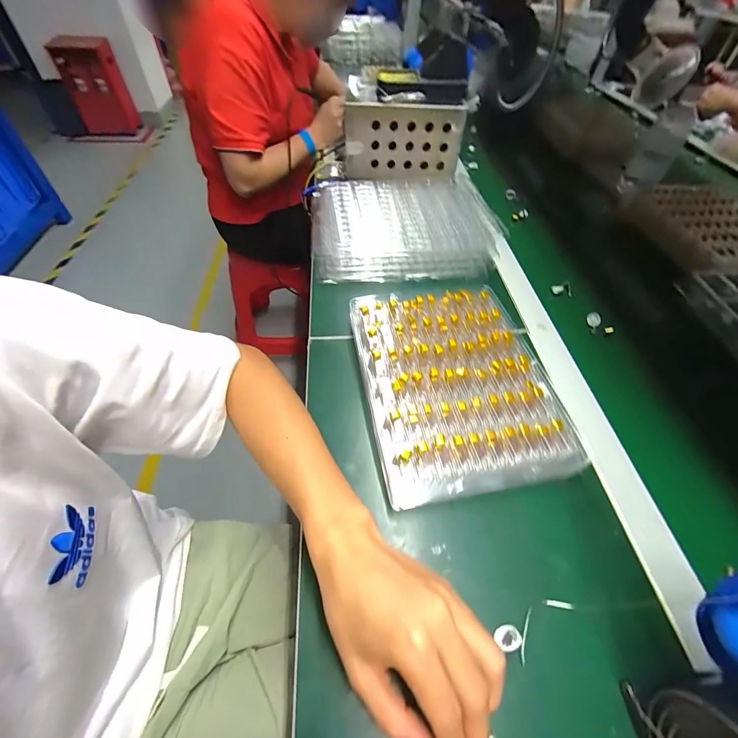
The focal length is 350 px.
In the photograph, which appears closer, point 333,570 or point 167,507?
point 333,570

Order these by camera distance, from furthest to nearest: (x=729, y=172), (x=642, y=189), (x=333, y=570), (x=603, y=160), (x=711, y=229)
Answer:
1. (x=603, y=160)
2. (x=729, y=172)
3. (x=642, y=189)
4. (x=711, y=229)
5. (x=333, y=570)

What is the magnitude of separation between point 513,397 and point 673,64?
1.359 meters

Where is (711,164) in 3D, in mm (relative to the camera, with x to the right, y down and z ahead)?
(884, -528, 915)

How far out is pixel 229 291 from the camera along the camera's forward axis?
3.971 feet

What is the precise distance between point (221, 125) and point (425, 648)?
2.922ft

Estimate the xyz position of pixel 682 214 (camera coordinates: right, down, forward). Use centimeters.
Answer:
(54.8, -27.0, 62.0)

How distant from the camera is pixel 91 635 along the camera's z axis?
0.922 feet

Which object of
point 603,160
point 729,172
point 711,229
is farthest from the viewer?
point 603,160

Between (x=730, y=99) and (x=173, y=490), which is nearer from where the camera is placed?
(x=173, y=490)

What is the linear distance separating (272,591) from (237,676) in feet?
0.265

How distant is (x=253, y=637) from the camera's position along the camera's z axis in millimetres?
398

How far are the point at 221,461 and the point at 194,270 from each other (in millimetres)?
862

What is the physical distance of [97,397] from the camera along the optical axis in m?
0.247

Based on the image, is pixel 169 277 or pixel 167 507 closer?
pixel 167 507

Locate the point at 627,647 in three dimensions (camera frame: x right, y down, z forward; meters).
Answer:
(0.192, 0.207, 0.263)

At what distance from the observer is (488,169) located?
0.827 metres

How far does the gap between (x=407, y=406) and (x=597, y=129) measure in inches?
47.19

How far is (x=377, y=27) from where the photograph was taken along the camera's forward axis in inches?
55.19

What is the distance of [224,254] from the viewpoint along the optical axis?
1106 millimetres

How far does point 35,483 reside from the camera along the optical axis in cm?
22.7

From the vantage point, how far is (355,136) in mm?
625

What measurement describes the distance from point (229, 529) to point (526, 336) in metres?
0.473
